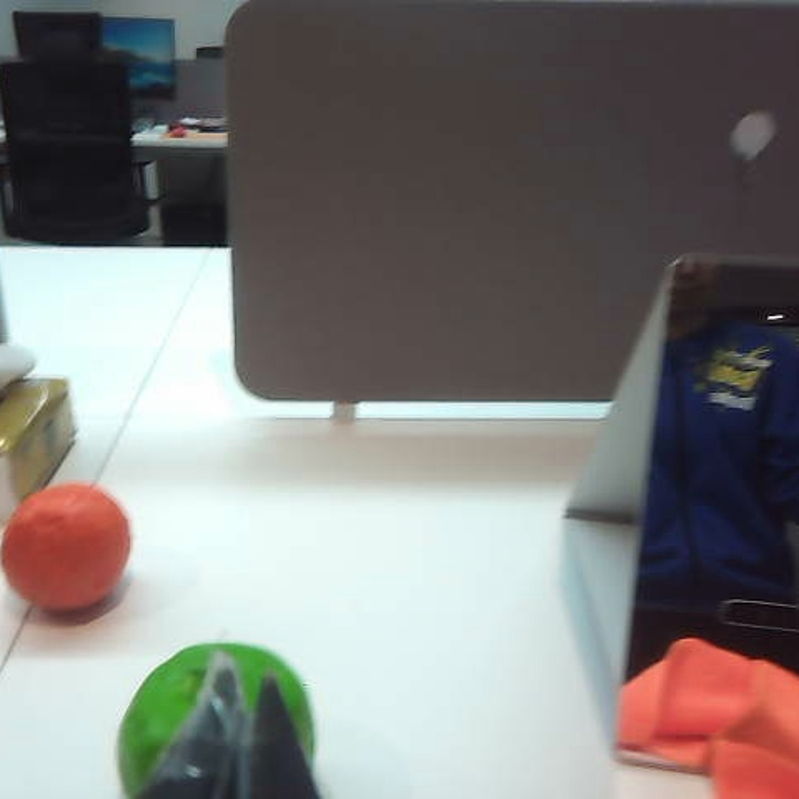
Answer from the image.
To reach the orange ball at (67, 546), the hand has to go left.
The forward distance from the fingertips along the approach axis to the orange ball at (67, 546) is 10.1 in.
